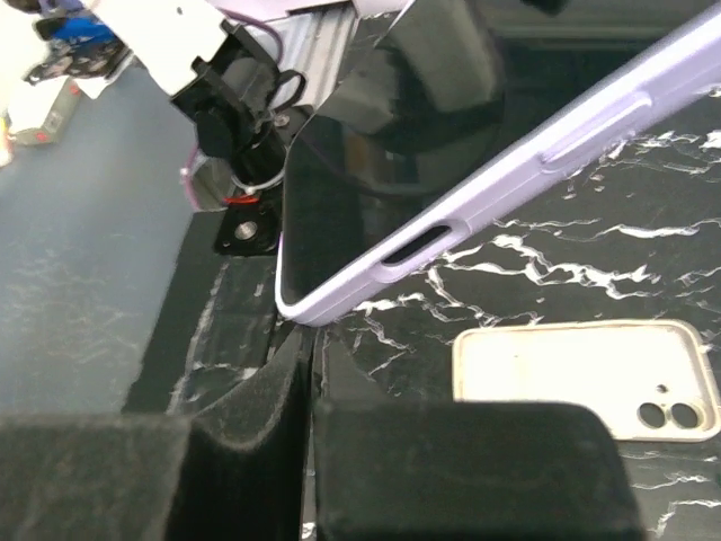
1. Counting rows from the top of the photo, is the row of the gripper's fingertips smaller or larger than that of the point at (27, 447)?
The row number is smaller for the gripper's fingertips.
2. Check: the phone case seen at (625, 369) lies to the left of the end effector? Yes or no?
no
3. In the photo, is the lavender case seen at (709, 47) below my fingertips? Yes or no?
No.
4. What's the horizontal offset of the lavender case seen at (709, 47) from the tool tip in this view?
0.054m right.
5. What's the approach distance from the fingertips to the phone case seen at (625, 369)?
Something like 0.070m.
